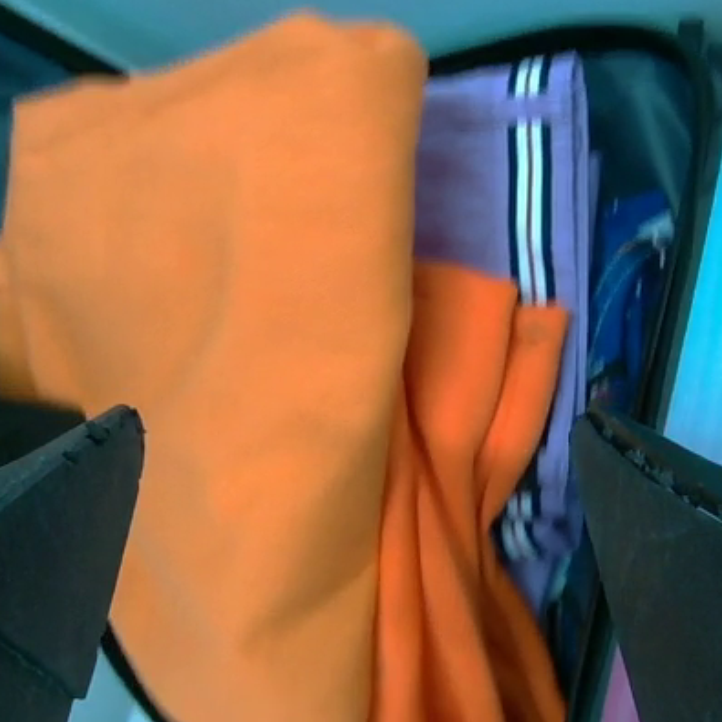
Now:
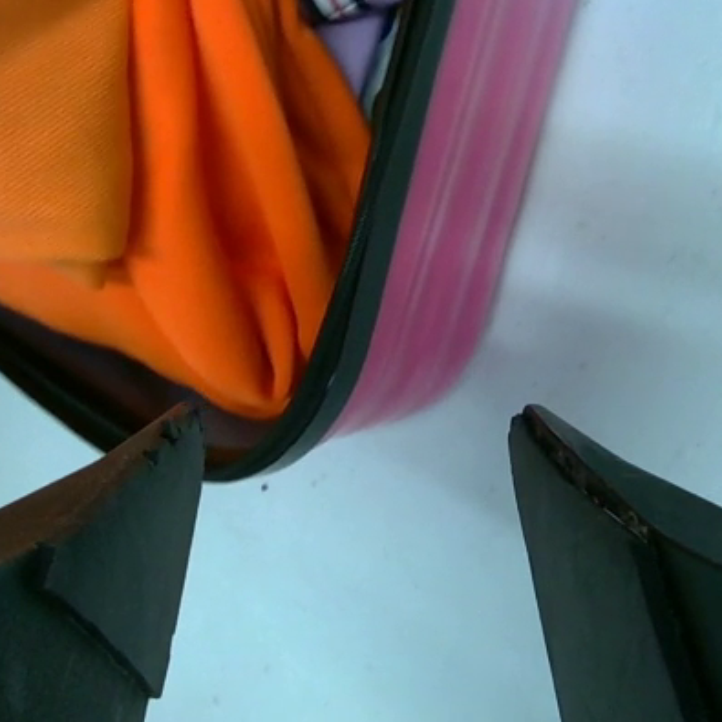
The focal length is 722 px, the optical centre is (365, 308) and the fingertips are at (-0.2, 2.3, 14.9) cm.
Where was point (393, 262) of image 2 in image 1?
out of view
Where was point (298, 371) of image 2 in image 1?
out of view
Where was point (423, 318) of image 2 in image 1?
out of view
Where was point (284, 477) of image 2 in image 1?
out of view
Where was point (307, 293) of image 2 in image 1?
out of view
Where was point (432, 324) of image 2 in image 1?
out of view
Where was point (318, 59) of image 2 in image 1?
[509, 593]
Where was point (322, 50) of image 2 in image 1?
[512, 585]
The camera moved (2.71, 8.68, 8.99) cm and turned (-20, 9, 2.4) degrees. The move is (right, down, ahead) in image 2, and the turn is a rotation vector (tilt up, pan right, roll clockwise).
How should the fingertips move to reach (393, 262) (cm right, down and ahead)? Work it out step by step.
Same point in image 1: out of view, so can't triangulate
Estimated depth ≈ 20.2 cm
Right of the camera = (x - centre x) × depth / focal length = (393 - 365) × 20.2 / 722 = 0.8 cm
Down from the camera = (y - centre y) × depth / focal length = (262 - 308) × 20.2 / 722 = -1.3 cm
From the fingertips = (right, down, depth) - fingertips = (0.8, -1.3, 20.2) - (-0.2, 2.3, 14.9) = (1.0, -3.6, 5.3) cm
Between the fingers? no
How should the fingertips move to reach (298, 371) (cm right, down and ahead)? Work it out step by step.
Same point in image 1: out of view, so can't triangulate
Estimated depth ≈ 23.3 cm
Right of the camera = (x - centre x) × depth / focal length = (298 - 365) × 23.3 / 722 = -2.2 cm
Down from the camera = (y - centre y) × depth / focal length = (371 - 308) × 23.3 / 722 = 2.0 cm
From the fingertips = (right, down, depth) - fingertips = (-2.2, 2.0, 23.3) - (-0.2, 2.3, 14.9) = (-2.0, -0.3, 8.4) cm
Between the fingers? no
